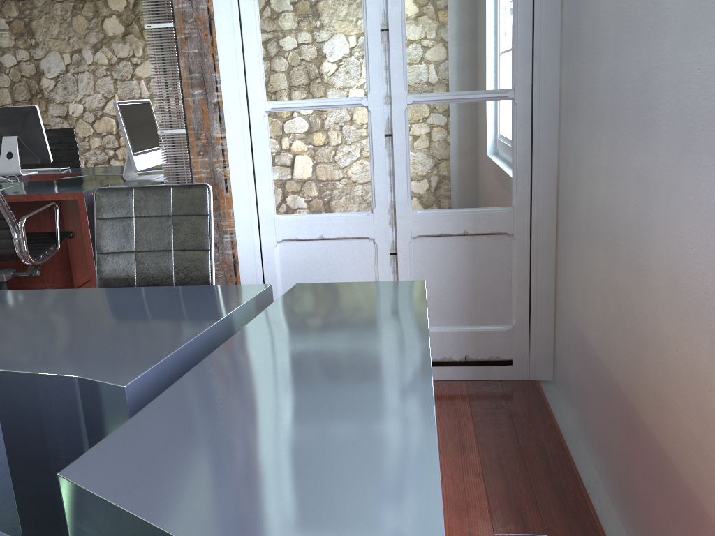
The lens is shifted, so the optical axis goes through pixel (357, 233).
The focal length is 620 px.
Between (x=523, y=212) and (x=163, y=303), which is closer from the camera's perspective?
(x=163, y=303)

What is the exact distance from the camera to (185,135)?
2449mm

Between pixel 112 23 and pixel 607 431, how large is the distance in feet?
16.6

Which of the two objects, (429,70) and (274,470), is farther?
(429,70)

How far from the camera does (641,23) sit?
1.48 metres

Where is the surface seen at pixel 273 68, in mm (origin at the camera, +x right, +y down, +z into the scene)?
(-323, -633, 2375)

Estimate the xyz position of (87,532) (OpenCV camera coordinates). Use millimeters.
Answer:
(-411, 457, 942)

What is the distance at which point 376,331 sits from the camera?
1443 millimetres

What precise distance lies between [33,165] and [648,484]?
16.4ft

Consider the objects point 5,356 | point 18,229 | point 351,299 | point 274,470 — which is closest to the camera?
point 274,470

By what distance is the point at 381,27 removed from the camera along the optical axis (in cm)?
232

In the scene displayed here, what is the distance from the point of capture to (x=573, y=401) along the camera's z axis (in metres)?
2.24

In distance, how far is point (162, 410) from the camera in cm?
113

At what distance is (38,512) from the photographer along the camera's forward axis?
1.42 m

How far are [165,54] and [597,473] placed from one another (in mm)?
2159

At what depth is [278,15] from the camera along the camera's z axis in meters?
2.33

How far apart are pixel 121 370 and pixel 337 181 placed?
1318 millimetres

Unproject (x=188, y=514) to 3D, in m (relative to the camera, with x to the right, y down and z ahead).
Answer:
(-0.23, 0.38, 0.85)

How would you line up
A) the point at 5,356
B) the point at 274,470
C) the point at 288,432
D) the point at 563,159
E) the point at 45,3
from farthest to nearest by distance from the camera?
the point at 45,3 → the point at 563,159 → the point at 5,356 → the point at 288,432 → the point at 274,470

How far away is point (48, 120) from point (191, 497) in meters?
5.48

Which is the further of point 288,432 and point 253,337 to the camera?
point 253,337

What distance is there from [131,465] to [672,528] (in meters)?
1.18

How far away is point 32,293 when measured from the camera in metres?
1.88
